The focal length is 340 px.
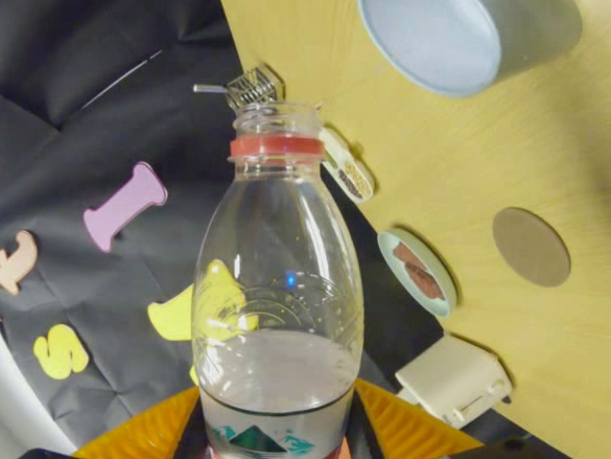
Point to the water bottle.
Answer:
(278, 320)

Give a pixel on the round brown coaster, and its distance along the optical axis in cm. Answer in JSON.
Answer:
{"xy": [530, 248], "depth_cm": 28.1}

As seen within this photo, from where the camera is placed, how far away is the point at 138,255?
0.891 m

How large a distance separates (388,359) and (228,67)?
1.040 metres

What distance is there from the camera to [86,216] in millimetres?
918

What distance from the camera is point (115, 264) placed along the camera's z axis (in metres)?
0.895

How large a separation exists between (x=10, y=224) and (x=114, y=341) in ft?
2.170

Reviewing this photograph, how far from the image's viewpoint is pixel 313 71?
43.7 cm

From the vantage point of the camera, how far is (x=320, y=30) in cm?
31.9

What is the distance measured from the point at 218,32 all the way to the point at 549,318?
1166mm

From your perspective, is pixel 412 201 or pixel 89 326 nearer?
pixel 412 201

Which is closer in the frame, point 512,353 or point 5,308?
point 512,353

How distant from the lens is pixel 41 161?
88.6 cm

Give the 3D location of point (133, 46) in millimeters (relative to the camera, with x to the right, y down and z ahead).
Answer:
(-494, -644, 791)

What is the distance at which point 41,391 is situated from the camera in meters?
0.856

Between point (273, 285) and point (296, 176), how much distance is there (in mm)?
38

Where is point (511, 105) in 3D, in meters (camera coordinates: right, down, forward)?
(0.138, -0.096, 0.183)

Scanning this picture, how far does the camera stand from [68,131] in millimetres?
888
